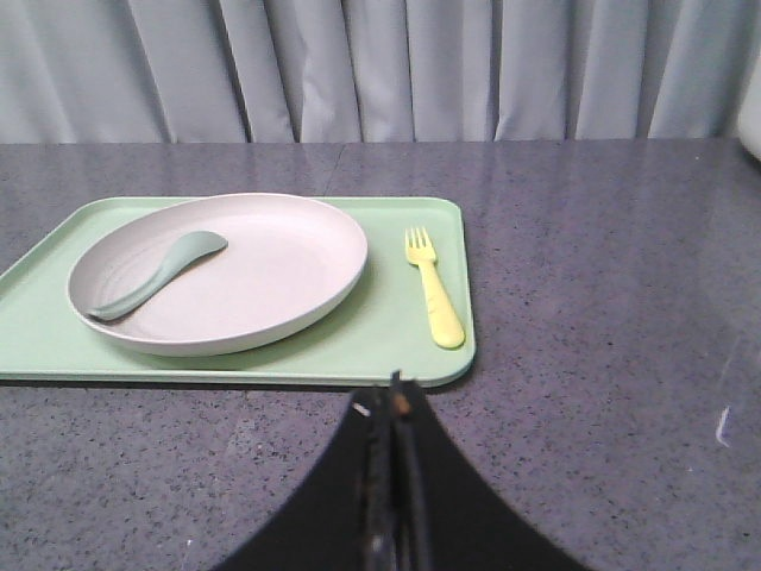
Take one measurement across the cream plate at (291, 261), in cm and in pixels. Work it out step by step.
Actual size ~ 21.7 cm
Edge pixels: (69, 300), (367, 250)
Size in pixels = sqrt((367 - 69)**2 + (300 - 250)**2) = 302 px
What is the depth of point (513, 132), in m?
0.74
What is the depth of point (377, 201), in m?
0.58
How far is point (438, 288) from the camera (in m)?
0.44
